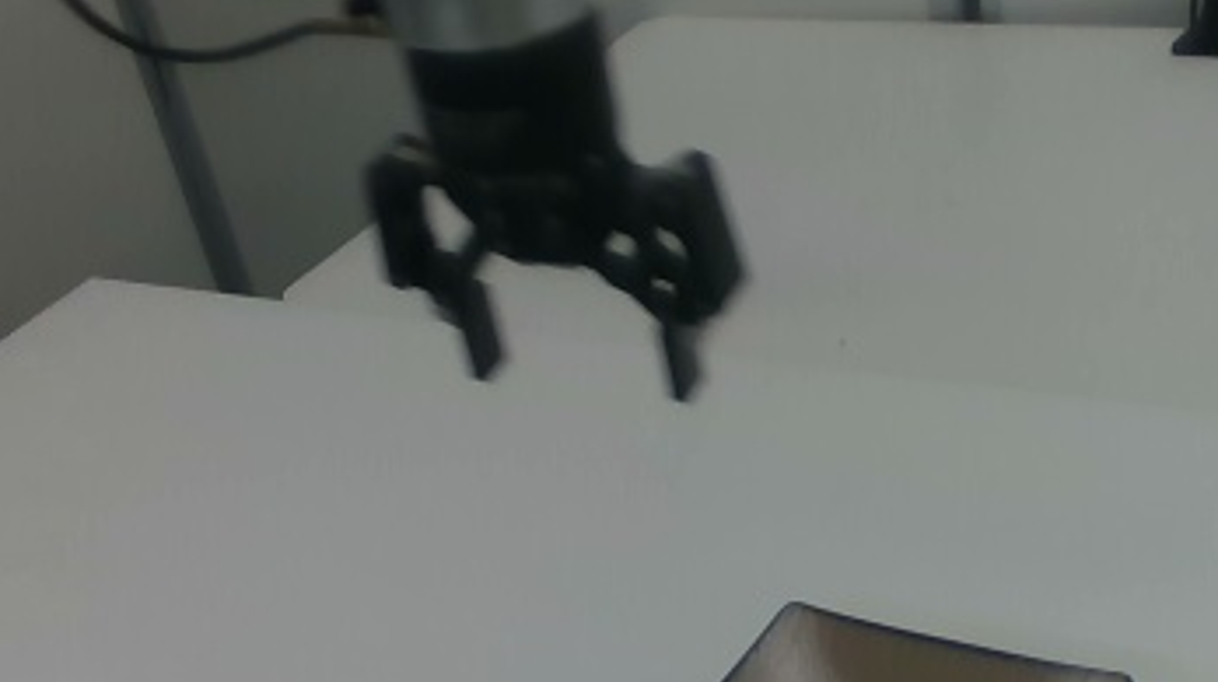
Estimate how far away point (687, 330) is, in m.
0.834
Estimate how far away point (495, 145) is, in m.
0.774
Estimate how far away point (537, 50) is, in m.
0.765
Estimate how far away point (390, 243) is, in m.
0.856
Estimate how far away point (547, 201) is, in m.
0.814
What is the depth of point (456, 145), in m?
0.780
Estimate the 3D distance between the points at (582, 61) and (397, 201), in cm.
11.4
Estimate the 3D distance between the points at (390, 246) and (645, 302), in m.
0.113
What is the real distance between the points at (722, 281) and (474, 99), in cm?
12.1
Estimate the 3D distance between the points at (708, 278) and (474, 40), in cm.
12.9
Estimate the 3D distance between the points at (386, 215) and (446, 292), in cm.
3.9
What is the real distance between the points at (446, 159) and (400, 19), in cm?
6.1
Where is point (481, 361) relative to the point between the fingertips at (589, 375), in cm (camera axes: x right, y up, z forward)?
-4.5, 0.6, 0.4
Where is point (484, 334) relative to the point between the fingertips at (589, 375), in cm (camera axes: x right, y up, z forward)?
-4.4, 1.8, 0.4
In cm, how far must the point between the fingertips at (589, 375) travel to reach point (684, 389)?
5.0
